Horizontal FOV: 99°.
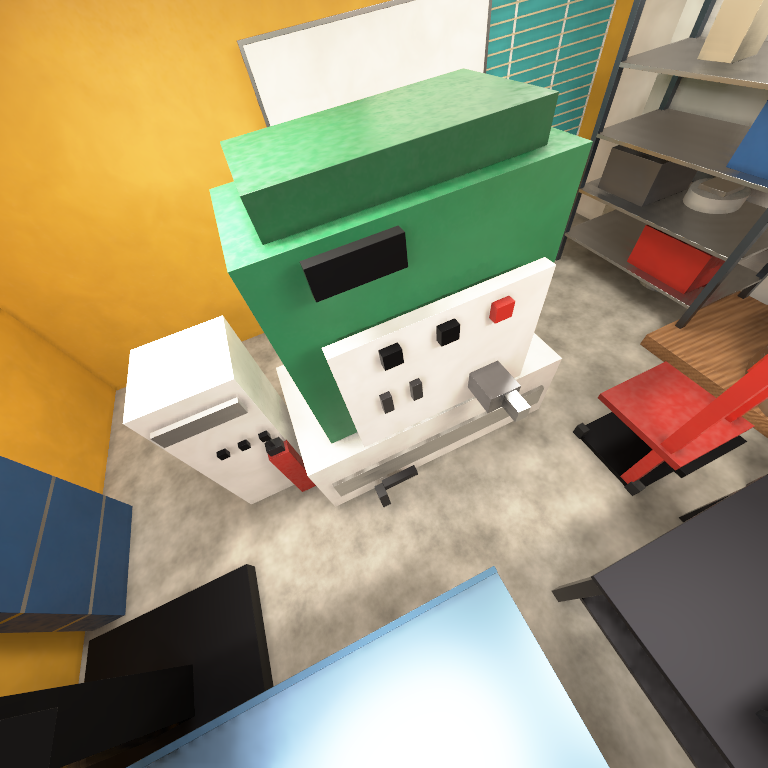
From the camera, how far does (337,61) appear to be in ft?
8.423

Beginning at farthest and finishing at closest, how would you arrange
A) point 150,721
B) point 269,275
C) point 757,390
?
1. point 150,721
2. point 757,390
3. point 269,275

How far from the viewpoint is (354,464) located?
231.0 cm

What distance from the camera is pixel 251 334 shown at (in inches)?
162.22

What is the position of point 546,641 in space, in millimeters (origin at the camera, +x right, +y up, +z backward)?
(1029, -1630, -2047)

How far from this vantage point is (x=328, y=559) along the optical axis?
2500mm

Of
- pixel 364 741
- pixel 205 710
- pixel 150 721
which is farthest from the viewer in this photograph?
pixel 205 710

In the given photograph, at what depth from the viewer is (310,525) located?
8.759 feet

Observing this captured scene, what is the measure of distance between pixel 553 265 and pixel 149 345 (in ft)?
7.768

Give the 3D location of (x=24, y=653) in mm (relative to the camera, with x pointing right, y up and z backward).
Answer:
(-2266, -1699, -2038)

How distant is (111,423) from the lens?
3620 millimetres

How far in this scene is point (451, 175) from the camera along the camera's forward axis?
4.396 feet

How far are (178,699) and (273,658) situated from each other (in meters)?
0.542

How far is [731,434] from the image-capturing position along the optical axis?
203.7cm

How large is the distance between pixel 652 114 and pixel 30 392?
639.2 cm

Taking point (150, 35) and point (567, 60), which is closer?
point (150, 35)

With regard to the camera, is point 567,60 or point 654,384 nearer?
point 654,384

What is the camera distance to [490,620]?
1.487m

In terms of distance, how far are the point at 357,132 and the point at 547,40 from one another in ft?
10.928

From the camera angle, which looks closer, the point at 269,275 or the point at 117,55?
the point at 269,275

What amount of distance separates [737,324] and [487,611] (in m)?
3.678

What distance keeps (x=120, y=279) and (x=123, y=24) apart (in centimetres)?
186.9

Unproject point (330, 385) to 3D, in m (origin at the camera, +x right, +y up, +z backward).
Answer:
(-0.302, -0.008, -1.825)
